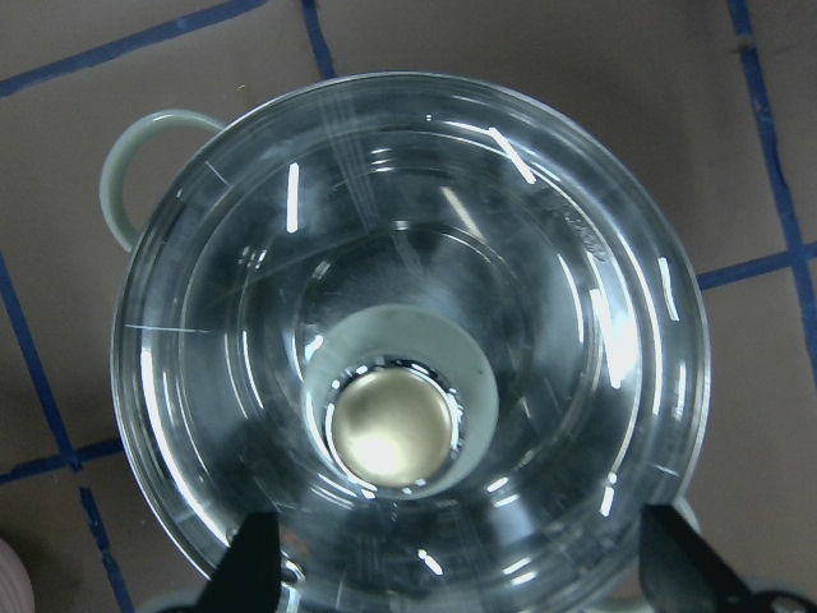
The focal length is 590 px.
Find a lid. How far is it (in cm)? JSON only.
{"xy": [575, 319], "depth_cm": 28.9}
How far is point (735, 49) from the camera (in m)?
0.344
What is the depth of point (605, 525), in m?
0.260
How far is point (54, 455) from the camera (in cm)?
39.5
